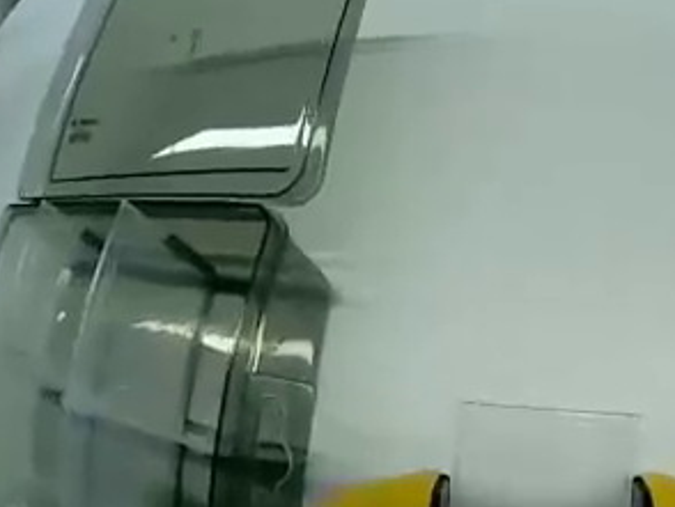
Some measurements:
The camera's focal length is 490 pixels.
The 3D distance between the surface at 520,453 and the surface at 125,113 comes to 0.18 m.
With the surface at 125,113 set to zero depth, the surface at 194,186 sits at -0.03 m.
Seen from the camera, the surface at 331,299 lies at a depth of 0.16 m.
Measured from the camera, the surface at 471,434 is 0.12 m away.
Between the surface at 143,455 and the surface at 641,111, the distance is 0.22 m.
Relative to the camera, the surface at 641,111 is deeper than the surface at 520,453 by 0.03 m.
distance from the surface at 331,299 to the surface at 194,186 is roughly 0.06 m
